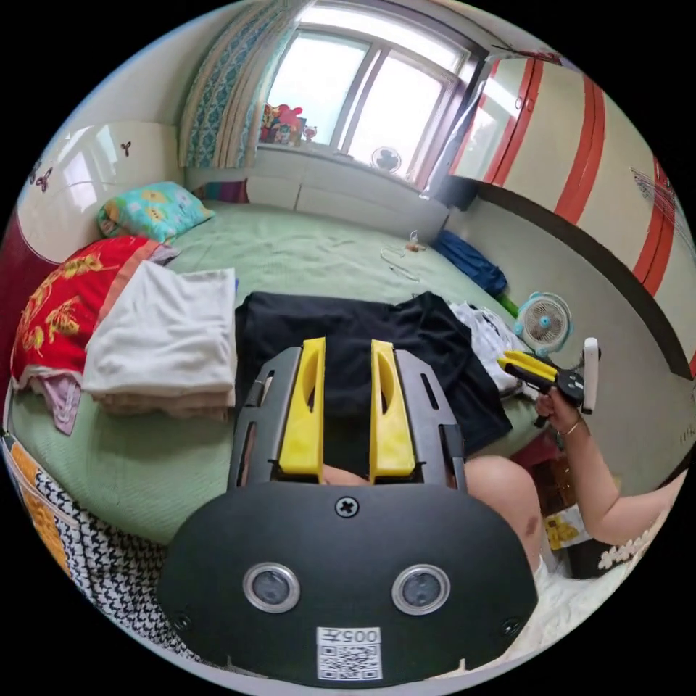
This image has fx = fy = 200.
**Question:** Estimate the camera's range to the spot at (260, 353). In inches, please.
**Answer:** ~13.5 in

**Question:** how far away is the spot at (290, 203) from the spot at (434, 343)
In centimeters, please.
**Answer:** ~157.0 cm

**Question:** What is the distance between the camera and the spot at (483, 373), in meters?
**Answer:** ~0.490 m

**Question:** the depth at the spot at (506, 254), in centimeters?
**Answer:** ~125.7 cm

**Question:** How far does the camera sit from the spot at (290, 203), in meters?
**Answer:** ~1.333 m

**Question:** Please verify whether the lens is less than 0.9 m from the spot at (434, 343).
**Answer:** Yes

